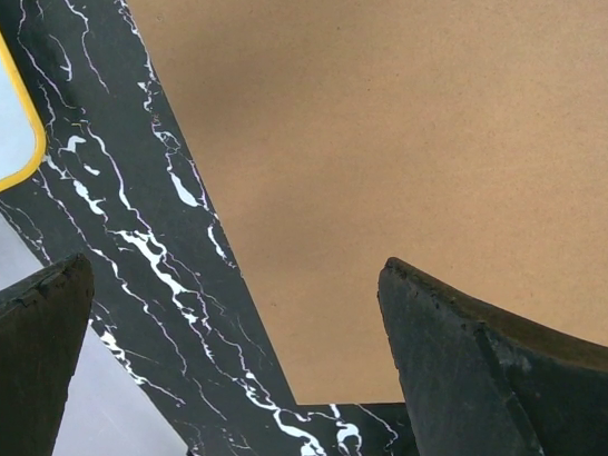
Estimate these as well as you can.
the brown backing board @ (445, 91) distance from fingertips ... 15.3 centimeters
